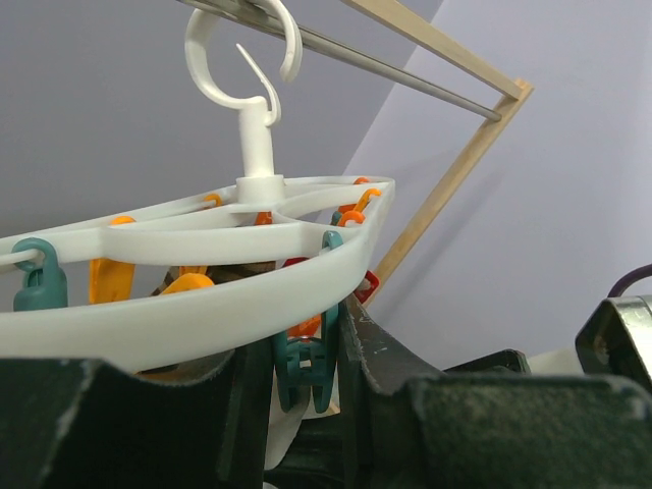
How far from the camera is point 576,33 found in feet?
2.03

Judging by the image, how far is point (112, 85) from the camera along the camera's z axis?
430mm

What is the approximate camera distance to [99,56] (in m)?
0.41

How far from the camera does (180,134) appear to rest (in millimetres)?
524

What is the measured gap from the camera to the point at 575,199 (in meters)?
0.66

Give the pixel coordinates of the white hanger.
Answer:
[204, 295]

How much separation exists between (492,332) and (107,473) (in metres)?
0.83

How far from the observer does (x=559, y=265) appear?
69.1 cm

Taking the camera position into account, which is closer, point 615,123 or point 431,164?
point 615,123

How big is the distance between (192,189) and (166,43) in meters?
0.22

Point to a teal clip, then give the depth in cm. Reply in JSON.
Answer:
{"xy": [306, 363], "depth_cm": 12.5}

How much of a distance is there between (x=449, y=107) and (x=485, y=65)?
40.9 cm

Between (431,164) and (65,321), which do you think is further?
(431,164)

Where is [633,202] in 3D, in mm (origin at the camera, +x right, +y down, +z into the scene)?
(482, -70, 615)

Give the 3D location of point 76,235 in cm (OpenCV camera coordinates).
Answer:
(-9.2, -0.4, 14.7)

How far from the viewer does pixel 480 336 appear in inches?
31.27

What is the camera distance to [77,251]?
0.478 feet

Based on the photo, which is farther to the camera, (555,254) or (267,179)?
(555,254)

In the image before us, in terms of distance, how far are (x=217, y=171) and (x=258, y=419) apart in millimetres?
556
